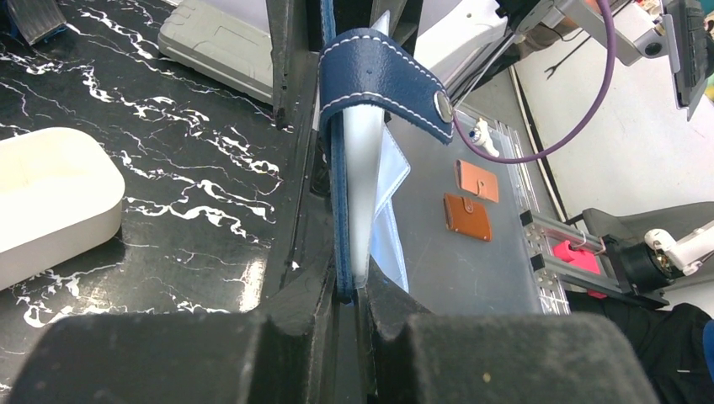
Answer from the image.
Forward distance along the gripper's axis, fingertips to the white tray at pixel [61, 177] (cm)? 20.0
Exercise: find the lateral displacement from the fingertips to the white tray. In cm, please. Count right as positive. -32.2
